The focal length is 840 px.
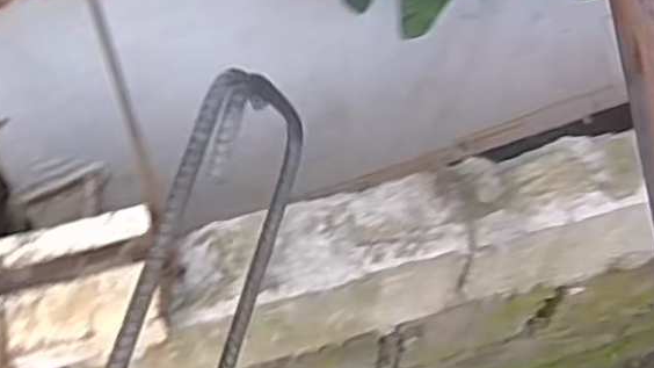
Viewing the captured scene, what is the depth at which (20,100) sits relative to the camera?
124.0cm

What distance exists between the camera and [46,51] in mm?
1177

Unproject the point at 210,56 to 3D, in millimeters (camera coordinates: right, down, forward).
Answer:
(-188, -207, 1354)

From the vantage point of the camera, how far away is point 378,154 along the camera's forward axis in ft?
5.24

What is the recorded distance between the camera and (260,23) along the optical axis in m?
1.36

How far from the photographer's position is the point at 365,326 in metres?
0.94

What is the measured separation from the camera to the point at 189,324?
788 mm

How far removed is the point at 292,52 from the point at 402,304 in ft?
2.11

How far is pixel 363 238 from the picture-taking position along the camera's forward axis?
2.643ft

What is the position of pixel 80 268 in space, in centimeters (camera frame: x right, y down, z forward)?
(-22.0, 7.6, 75.7)

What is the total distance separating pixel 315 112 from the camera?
5.002 ft

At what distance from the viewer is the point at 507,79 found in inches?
60.52

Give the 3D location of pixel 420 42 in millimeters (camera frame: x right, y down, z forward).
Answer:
(169, -255, 1492)
